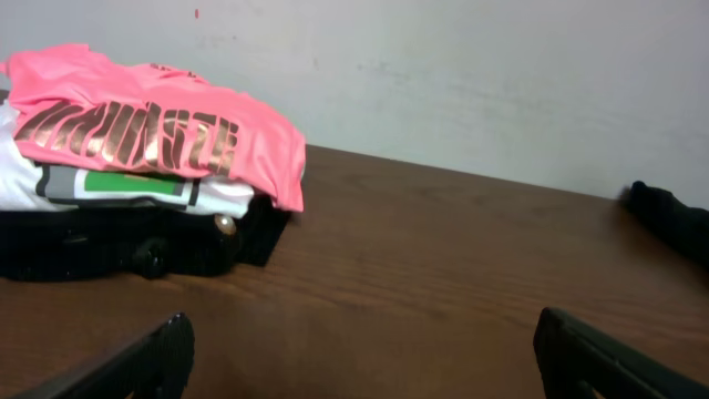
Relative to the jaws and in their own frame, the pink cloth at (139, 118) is 18.1 cm left, 0.3 cm up and 22.5 cm forward.
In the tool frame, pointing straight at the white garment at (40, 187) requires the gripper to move down.
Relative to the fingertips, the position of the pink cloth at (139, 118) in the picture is higher.
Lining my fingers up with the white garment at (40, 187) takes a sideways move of 23.3 cm left.
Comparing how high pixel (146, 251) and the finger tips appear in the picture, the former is higher.
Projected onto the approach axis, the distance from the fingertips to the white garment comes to 16.8 cm.
